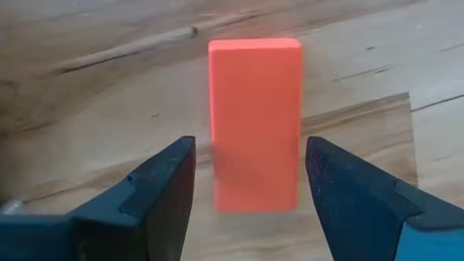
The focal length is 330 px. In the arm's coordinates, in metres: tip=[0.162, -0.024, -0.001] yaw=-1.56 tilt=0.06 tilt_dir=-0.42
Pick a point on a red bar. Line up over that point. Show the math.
Red bar: at (254, 122)
Spot straight below the gripper: (256, 153)
Gap right in the image: about -0.002 m
Gap up in the image: about 0.011 m
Image right, in the arm's axes = (cos(yaw), sin(yaw)) = (cos(-1.56), sin(-1.56)) = (0.011, -1.000)
Image up, in the arm's axes = (-sin(yaw), cos(yaw)) = (1.000, 0.011)
Move = gap right * image right + gap up * image up = -0.002 * (0.011, -1.000) + 0.011 * (1.000, 0.011) = (0.011, 0.002) m
New position = tip + move = (0.162, -0.024) + (0.011, 0.002) = (0.173, -0.022) m
Distance to move = sqrt(0.011^2 + 0.002^2) = 0.011 m
Lined up to begin with (within 0.02 m)? 0.011 < 0.02, so yes
